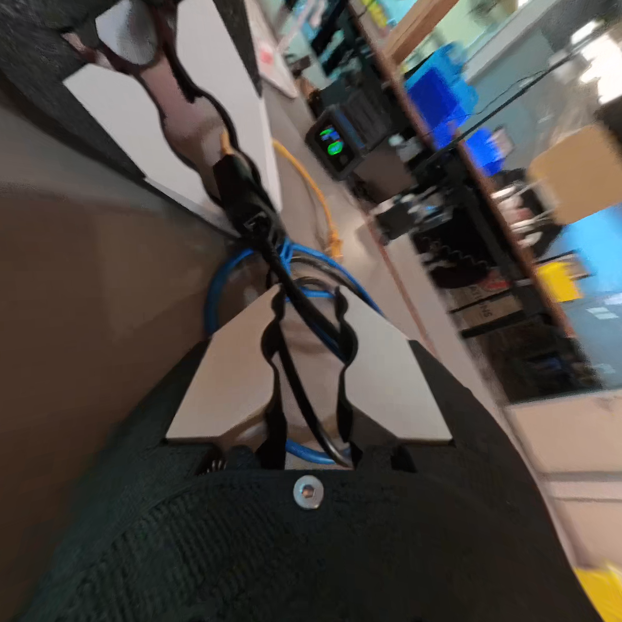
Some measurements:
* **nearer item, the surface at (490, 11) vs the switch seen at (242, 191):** the switch seen at (242, 191)
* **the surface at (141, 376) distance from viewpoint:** 11.5 centimeters
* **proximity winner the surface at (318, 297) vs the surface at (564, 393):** the surface at (318, 297)
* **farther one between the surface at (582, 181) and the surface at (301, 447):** the surface at (582, 181)
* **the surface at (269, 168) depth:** 15.7 centimeters
